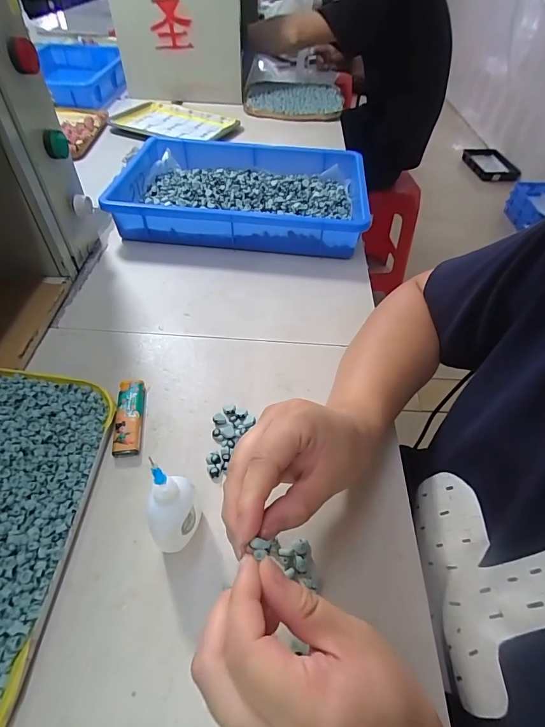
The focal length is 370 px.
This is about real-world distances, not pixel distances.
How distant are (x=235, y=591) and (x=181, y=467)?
170 millimetres

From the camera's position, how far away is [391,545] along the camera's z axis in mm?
294

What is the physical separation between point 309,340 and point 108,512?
0.262 m

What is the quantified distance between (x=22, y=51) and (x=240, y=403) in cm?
39.3

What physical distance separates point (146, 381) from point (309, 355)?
17.7cm

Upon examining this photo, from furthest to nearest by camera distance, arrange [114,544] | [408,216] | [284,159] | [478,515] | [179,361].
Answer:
[408,216] → [284,159] → [179,361] → [114,544] → [478,515]

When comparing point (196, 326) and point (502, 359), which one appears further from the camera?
point (196, 326)

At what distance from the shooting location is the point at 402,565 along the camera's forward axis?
0.936 feet

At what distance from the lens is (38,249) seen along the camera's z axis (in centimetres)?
44.6

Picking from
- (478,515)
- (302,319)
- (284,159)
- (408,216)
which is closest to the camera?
(478,515)

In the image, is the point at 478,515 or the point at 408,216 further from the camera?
the point at 408,216

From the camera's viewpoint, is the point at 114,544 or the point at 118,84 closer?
the point at 114,544

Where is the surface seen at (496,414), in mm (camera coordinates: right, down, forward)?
(160, 37, 268)

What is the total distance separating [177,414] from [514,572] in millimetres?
283

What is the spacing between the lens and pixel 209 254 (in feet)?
1.771

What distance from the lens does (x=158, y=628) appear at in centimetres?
25.1

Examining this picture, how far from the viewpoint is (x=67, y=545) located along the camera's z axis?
27.2 cm

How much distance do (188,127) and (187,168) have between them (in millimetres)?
269

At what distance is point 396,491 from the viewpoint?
0.314m

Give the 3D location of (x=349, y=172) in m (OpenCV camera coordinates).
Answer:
(0.134, -0.333, 0.651)

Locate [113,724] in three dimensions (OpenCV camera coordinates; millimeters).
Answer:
(-93, 211, 219)

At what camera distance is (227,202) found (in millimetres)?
601

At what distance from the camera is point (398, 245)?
1547 millimetres
